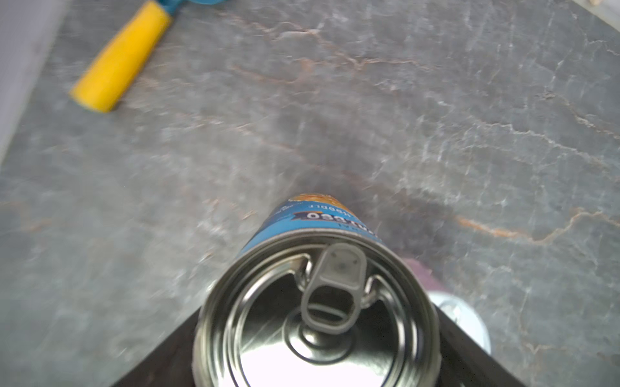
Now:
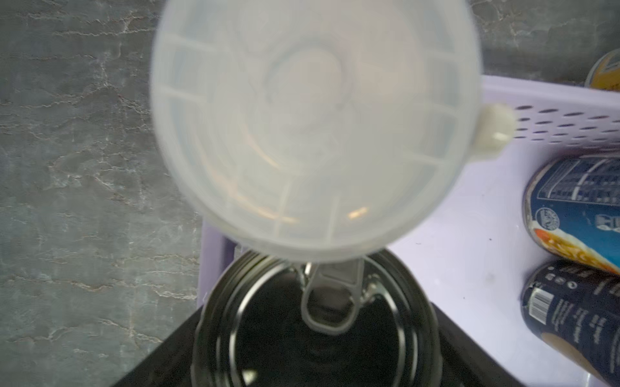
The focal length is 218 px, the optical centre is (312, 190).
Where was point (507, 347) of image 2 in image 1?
out of view
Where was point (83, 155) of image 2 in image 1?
[139, 340]
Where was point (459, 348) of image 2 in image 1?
on the gripper
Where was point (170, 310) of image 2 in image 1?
out of view
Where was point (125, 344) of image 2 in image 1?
out of view
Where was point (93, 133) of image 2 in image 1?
[152, 327]
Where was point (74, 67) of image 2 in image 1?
[153, 273]
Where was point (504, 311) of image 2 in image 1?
out of view
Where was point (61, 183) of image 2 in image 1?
[115, 354]
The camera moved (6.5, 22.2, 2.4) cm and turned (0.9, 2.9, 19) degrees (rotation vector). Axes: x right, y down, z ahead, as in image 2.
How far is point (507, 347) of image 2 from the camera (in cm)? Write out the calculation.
Same point in image 1: out of view, so can't triangulate
Depth ≈ 19.7 cm
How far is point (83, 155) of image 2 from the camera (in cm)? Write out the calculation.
Same point in image 1: (139, 340)
Lens distortion: small, but non-square pixels can throw off triangulation
Depth ≈ 18.2 cm
